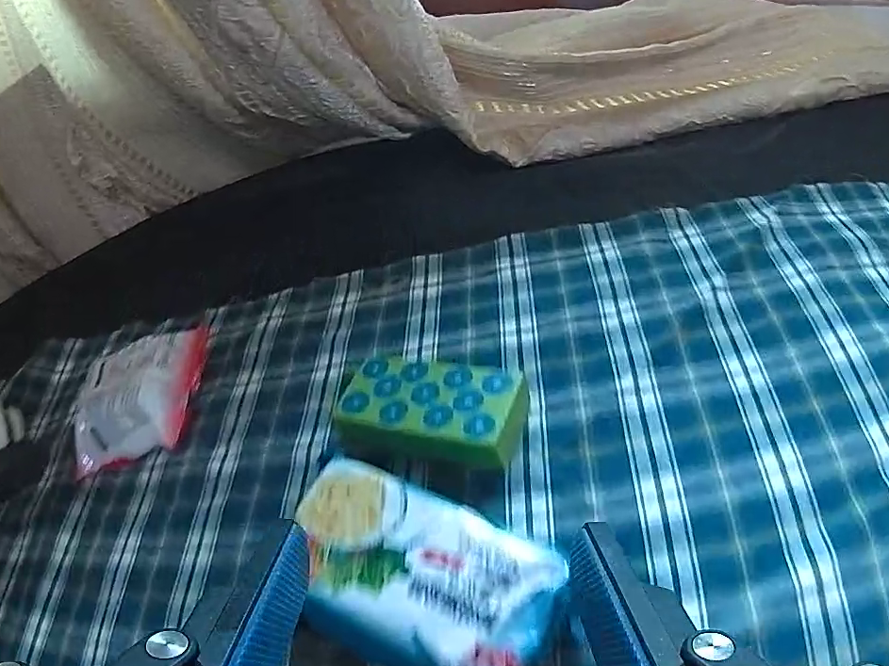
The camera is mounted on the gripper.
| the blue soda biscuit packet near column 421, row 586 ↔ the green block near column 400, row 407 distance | 7 centimetres |
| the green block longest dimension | 6 centimetres |
